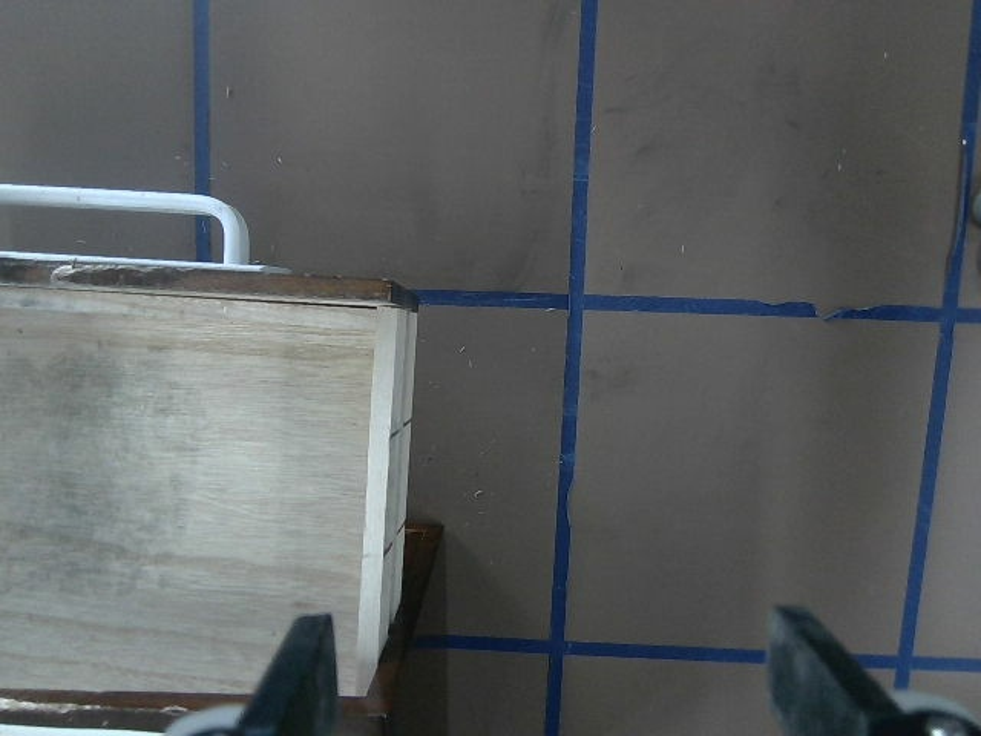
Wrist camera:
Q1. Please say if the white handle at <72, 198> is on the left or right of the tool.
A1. Left

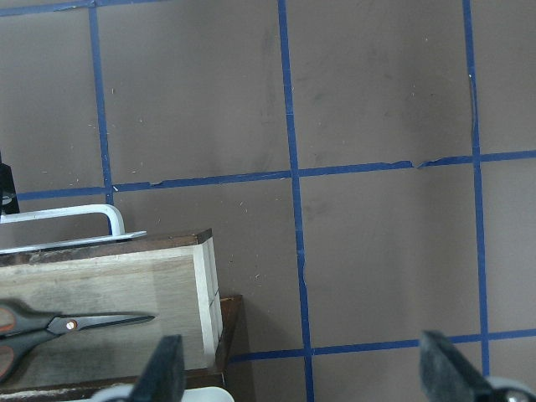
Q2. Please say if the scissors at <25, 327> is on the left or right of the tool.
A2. Left

